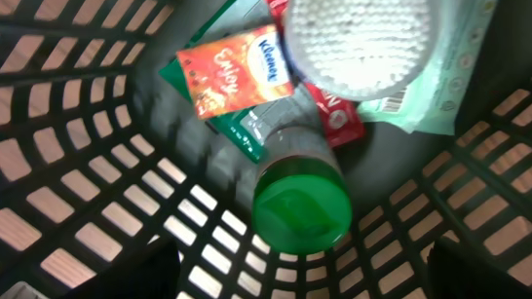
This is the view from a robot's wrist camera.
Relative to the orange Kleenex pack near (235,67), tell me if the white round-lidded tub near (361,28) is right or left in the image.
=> Right.
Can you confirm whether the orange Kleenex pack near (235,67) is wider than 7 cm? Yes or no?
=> No.
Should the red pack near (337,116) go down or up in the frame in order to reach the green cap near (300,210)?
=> Down.
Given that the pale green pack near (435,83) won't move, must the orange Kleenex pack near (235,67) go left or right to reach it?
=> Right.
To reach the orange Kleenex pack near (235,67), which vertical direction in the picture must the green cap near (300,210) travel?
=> Up.
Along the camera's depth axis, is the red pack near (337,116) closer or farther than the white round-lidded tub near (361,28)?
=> Farther.
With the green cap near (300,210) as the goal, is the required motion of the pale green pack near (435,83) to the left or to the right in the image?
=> Left.
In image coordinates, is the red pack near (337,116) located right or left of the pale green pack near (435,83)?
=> Left.
